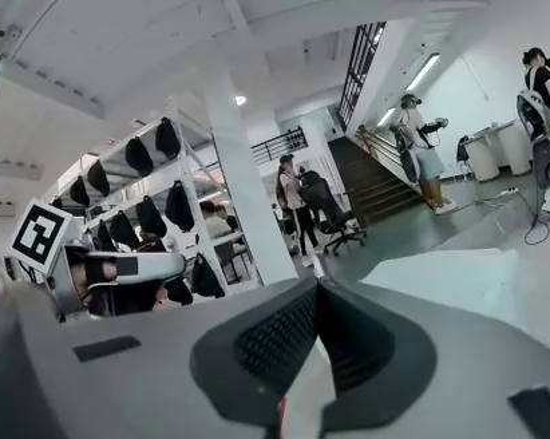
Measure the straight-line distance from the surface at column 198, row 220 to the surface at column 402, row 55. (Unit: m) ~3.50 m
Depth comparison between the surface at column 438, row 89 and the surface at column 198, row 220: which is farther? the surface at column 438, row 89
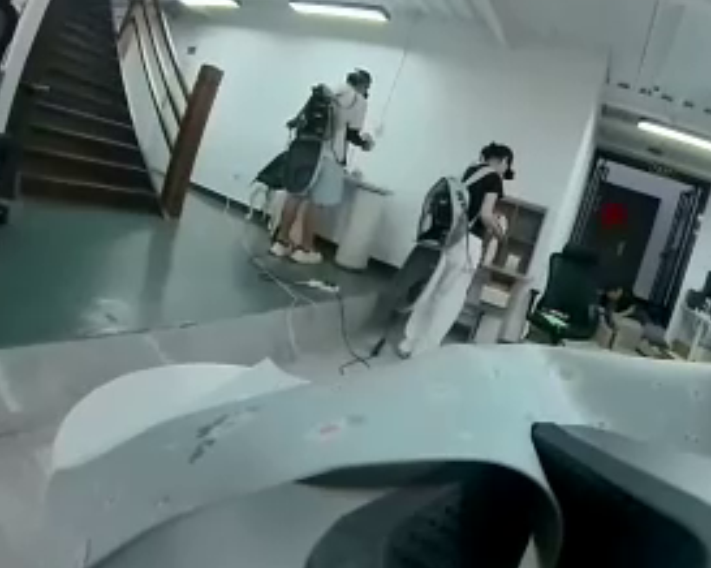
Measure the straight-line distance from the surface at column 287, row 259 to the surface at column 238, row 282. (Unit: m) ~0.86 m
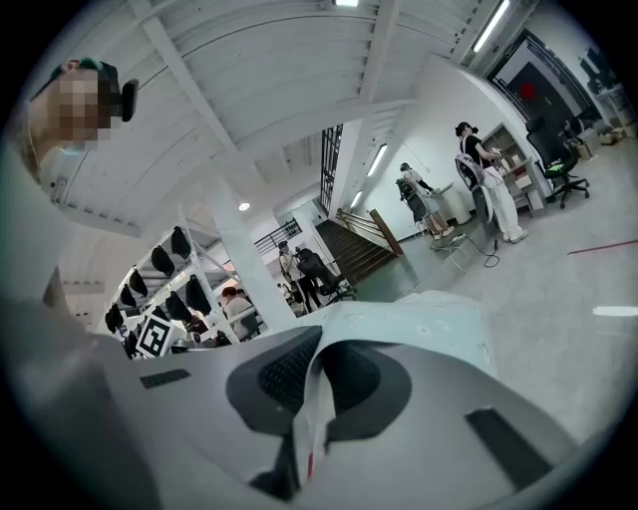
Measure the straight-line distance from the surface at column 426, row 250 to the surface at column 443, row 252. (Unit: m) ~0.63 m
